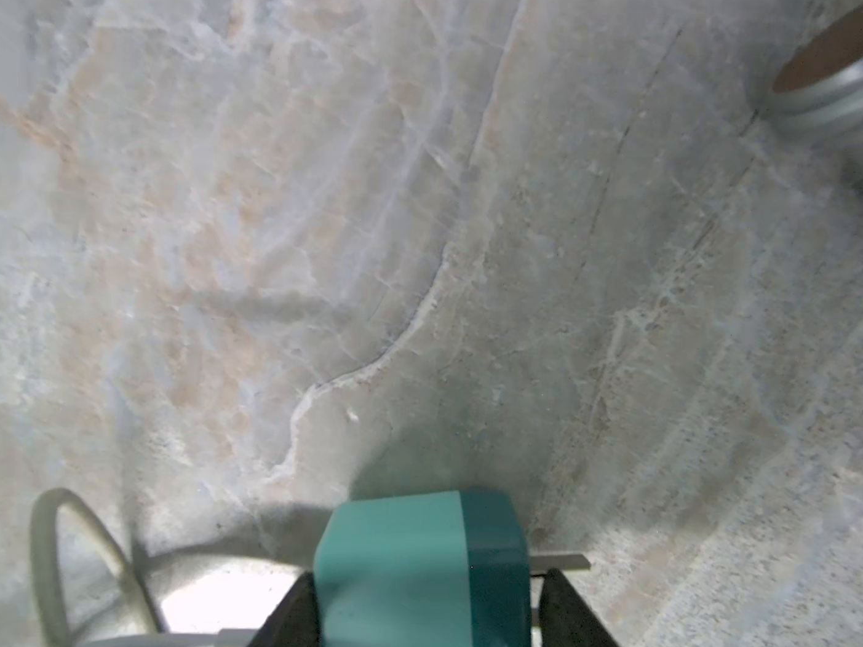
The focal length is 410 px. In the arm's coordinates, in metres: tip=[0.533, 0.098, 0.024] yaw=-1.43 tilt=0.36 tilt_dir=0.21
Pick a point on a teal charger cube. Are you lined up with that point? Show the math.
Teal charger cube: at (396, 601)
Spot straight below the gripper: (423, 594)
Error right in the image ≈ -0.005 m
Error up in the image ≈ 0.007 m
Image right, in the arm's axes = (cos(yaw), sin(yaw)) = (cos(-1.43), sin(-1.43)) = (0.140, -0.990)
Image up, in the arm's axes = (-sin(yaw), cos(yaw)) = (0.990, 0.140)
Move = error right × image right + error up × image up = -0.005 × (0.140, -0.990) + 0.007 × (0.990, 0.140) = (0.006, 0.006) m
Goal = tip + move = (0.533, 0.098) + (0.006, 0.006) = (0.539, 0.104) m
Distance to move = √(0.006² + 0.006²) = 0.008 m
Lined up (within 0.02 m)? 0.008 < 0.02, so yes
